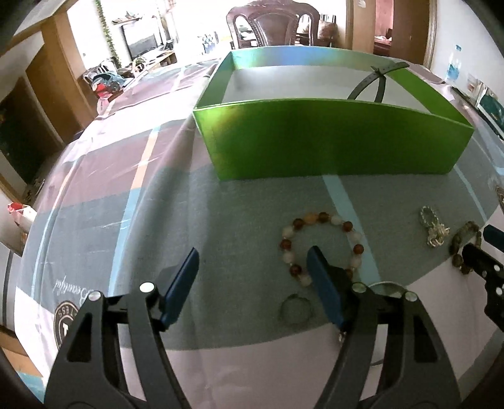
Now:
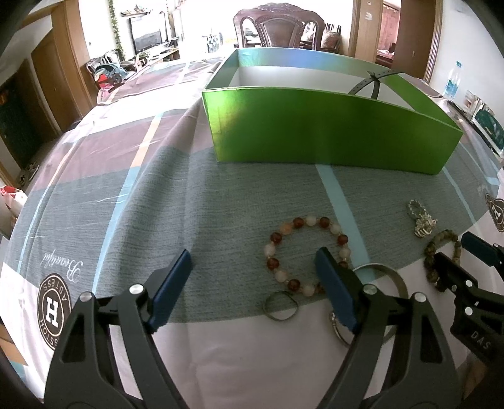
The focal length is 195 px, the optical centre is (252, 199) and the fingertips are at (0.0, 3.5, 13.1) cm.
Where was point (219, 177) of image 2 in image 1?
[221, 197]
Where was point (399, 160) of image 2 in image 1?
[409, 163]
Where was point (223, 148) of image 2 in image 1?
[222, 166]
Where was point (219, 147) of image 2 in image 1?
[218, 165]
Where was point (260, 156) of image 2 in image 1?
[262, 171]
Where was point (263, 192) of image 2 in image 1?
[268, 211]
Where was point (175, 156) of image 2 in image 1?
[175, 176]
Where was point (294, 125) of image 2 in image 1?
[295, 138]
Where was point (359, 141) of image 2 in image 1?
[366, 148]
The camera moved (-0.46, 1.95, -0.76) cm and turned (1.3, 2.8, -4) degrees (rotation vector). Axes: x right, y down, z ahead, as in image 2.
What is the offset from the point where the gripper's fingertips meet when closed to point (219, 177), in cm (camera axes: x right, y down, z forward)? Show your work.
Same point in image 1: (221, 197)
Lens distortion: small
Without the rotation = (221, 197) rotated by (-1.3, -2.8, 4) degrees = (211, 199)
Disparity in y = 199 - 177 = 22 px
Pixels from centre = 199 - 199 = 0 px
Depth = (focal length * move down - pixels from centre * move ahead) / disparity = (195 * 1.95 - 0 * (-0.76)) / 22 = (380.25 - 0) / 22 = 380.25 / 22 = 17.3 cm
Right of the camera = (x - centre x) * depth / focal length = (219 - 252) * 17.3 / 195 = -2.9 cm
Down from the camera = (y - centre y) * depth / focal length = (177 - 199) * 17.3 / 195 = -2.0 cm
From the fingertips = (right, down, depth) - fingertips = (-2.9, -2.0, 17.3) - (0.0, 3.5, 13.1) = (-2.9, -5.5, 4.2) cm
Would closing now pinch that exact spot? no
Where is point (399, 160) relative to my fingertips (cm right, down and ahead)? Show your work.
Same point in image 1: (409, 163)
Lens distortion: too large to triangulate
Depth by eye ~ 15.5 cm
Right of the camera ~ 15.3 cm
Down from the camera ~ -4.1 cm
From the fingertips = (right, down, depth) - fingertips = (15.3, -4.1, 15.5) - (0.0, 3.5, 13.1) = (15.3, -7.6, 2.4) cm
Would closing now pinch that exact spot? no
